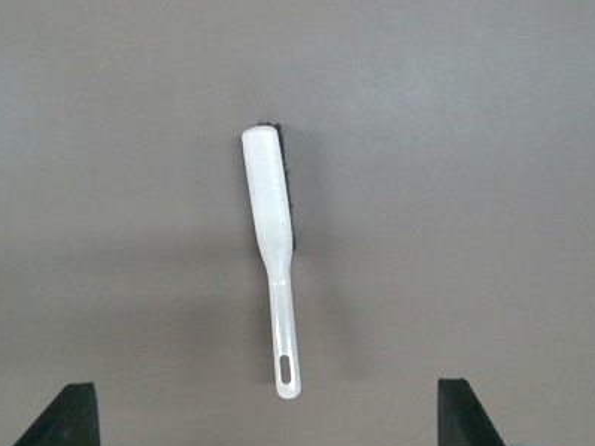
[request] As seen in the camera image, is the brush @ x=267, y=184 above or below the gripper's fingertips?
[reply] Above.
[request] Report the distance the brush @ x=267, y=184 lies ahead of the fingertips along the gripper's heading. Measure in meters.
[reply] 0.442 m.
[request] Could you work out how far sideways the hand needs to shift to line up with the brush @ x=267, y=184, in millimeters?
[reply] Left by 25 mm.
